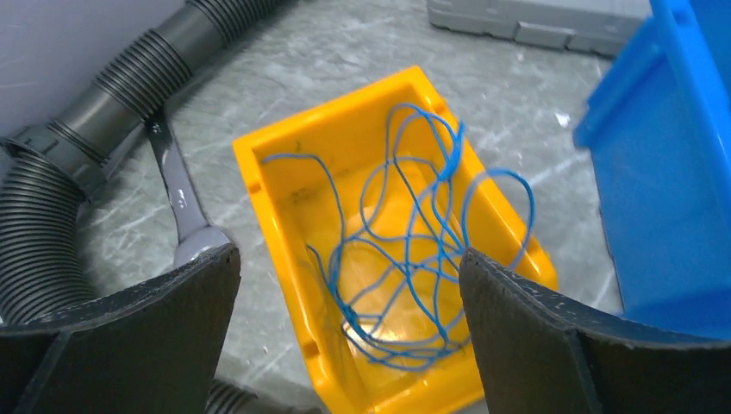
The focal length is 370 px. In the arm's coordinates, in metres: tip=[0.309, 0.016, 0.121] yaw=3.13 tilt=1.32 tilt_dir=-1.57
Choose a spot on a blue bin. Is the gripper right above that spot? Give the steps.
Blue bin: at (653, 129)
Going straight down, the gripper lands at: (363, 302)
Error right in the image ≈ 0.161 m
Error up in the image ≈ 0.078 m
Image right, in the arm's axes = (cos(yaw), sin(yaw)) = (cos(3.13), sin(3.13)) = (-1.000, 0.012)
Image up, in the arm's axes = (-sin(yaw), cos(yaw)) = (-0.012, -1.000)
Move = error right * image right + error up * image up = 0.161 * (-1.000, 0.012) + 0.078 * (-0.012, -1.000) = (-0.162, -0.076) m
Target = tip + move = (0.309, 0.016) + (-0.162, -0.076) = (0.147, -0.060) m
Length of the move = sqrt((-0.162)^2 + (-0.076)^2) = 0.179 m
Lined up (within 0.02 m)? 0.179 >= 0.02, so no
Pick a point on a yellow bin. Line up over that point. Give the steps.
Yellow bin: at (336, 131)
Going straight down, the gripper lands at: (363, 302)
Error right in the image ≈ -0.014 m
Error up in the image ≈ 0.092 m
Image right, in the arm's axes = (cos(yaw), sin(yaw)) = (cos(3.13), sin(3.13)) = (-1.000, 0.012)
Image up, in the arm's axes = (-sin(yaw), cos(yaw)) = (-0.012, -1.000)
Move = error right * image right + error up * image up = -0.014 * (-1.000, 0.012) + 0.092 * (-0.012, -1.000) = (0.013, -0.092) m
Target = tip + move = (0.309, 0.016) + (0.013, -0.092) = (0.322, -0.076) m
Length of the move = sqrt(0.013^2 + (-0.092)^2) = 0.093 m
Lined up before moving (within 0.02 m)? 0.093 >= 0.02, so no
